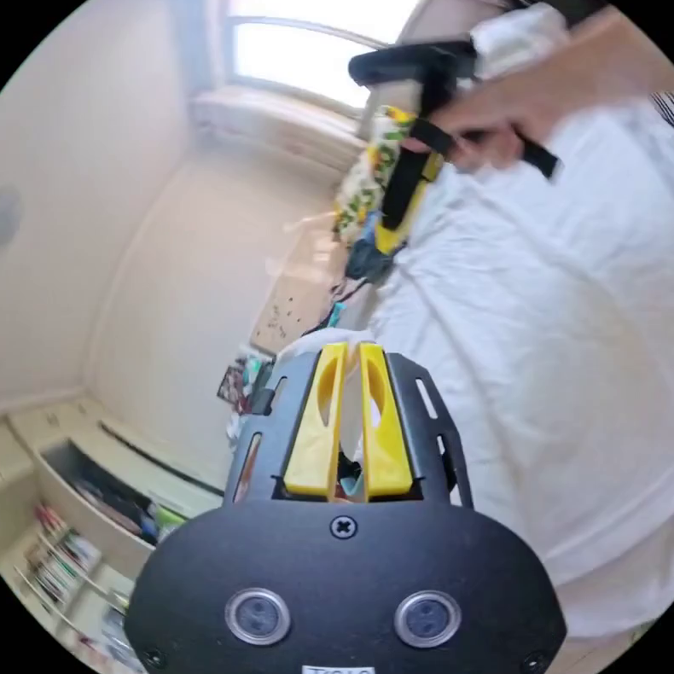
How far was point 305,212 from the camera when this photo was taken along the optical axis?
2247 millimetres

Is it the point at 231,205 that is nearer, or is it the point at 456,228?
the point at 456,228

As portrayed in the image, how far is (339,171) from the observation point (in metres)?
1.967

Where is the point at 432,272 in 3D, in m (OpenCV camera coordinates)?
(0.162, -0.111, 0.381)

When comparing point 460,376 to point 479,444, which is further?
point 460,376

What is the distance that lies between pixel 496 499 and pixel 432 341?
0.213m

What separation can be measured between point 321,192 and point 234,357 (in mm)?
1887

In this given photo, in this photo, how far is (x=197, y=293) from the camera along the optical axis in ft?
6.825

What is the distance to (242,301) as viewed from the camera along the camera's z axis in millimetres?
2153

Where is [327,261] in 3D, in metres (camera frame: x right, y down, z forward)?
(-0.096, -0.714, 2.203)

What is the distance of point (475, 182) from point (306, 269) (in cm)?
198.1

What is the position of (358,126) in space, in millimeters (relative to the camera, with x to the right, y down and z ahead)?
(149, -1680, 1469)

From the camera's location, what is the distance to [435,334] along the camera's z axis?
30.0 cm

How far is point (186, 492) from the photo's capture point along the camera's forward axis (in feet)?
4.776

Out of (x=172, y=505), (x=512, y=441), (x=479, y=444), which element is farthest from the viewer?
(x=172, y=505)

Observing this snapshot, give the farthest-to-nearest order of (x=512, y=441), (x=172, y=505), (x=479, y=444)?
(x=172, y=505) → (x=479, y=444) → (x=512, y=441)

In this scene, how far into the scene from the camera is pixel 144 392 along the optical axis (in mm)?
1939

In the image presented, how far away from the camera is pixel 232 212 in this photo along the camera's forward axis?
212.9 cm

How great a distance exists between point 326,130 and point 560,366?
7.256 ft

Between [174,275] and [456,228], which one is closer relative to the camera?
[456,228]

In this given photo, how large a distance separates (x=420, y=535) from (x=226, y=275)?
2436 mm

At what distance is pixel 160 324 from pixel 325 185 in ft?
7.223

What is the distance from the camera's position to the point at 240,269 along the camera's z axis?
7.057 feet
